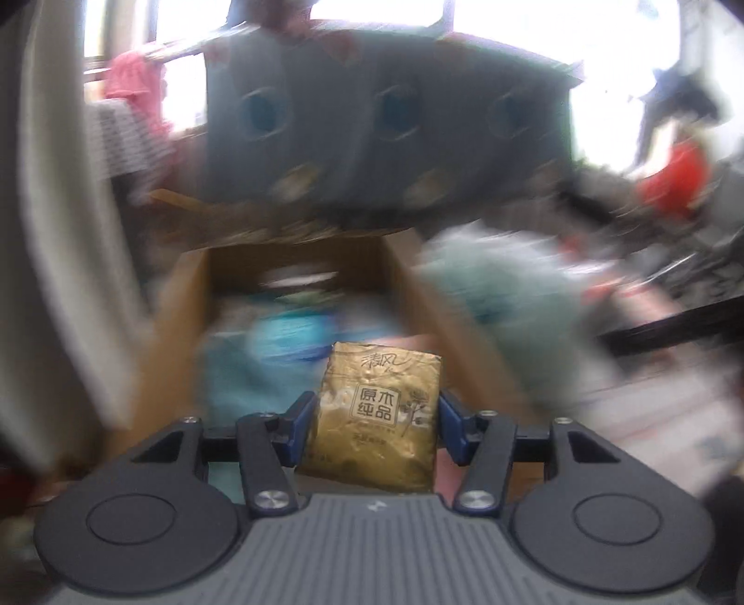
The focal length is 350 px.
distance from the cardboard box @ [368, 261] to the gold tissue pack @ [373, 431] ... 13.7 inches
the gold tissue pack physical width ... 1.7 inches
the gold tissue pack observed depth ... 4.6 inches
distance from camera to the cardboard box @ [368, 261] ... 17.6 inches
